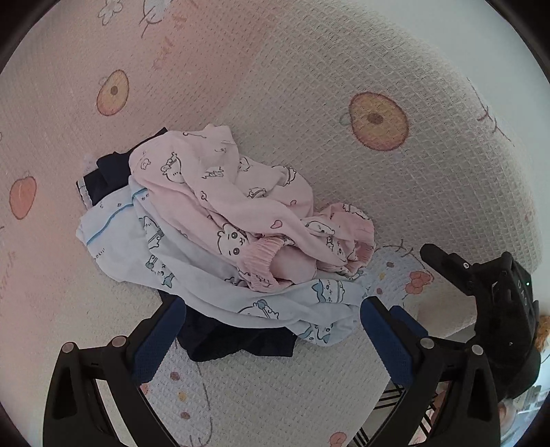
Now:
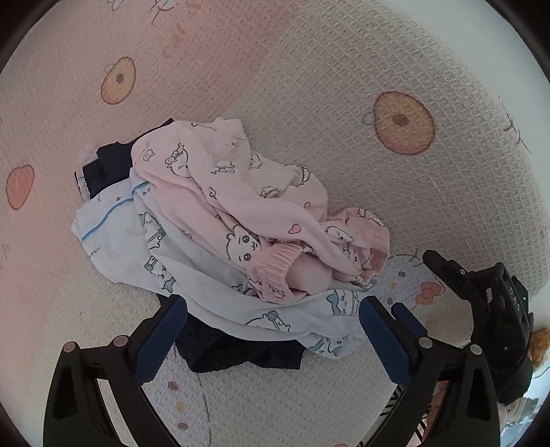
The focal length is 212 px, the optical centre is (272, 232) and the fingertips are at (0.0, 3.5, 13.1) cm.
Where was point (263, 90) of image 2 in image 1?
[249, 97]
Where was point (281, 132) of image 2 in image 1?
[267, 136]
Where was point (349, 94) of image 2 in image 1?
[326, 98]
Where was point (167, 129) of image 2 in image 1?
[161, 139]
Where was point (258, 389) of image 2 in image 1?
[254, 377]
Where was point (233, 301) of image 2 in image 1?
[227, 292]
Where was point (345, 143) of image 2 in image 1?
[326, 143]
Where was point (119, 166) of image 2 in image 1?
[118, 175]
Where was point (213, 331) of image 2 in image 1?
[209, 321]
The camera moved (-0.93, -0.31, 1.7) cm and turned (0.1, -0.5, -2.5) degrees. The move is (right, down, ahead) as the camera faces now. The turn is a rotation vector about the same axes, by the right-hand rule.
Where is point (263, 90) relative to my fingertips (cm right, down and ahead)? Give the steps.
Same point in image 1: (249, 97)
Lens distortion: too large to triangulate
Depth by eye: about 18.2 cm
Right of the camera: about -0.9 cm
Down from the camera: about -14.7 cm
Offset = (right, down, depth) - fingertips = (-0.9, -14.7, 18.2) - (0.0, 3.5, 13.1) = (-0.9, -18.2, 5.1) cm
Would closing now pinch that exact spot? no
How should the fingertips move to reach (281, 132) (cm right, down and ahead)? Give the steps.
Same point in image 1: (267, 136)
Lens distortion: small
With the camera's turn undone = (267, 136) rotated by (-0.1, 0.5, 2.5) degrees = (273, 136)
Parallax in x = 273 - 281 = -8 px, too small to triangulate
Depth by eye: about 21.0 cm
Right of the camera: about 1.0 cm
Down from the camera: about -10.9 cm
Offset = (right, down, depth) - fingertips = (1.0, -10.9, 21.0) - (0.0, 3.5, 13.1) = (1.0, -14.4, 7.9) cm
Would closing now pinch that exact spot? no
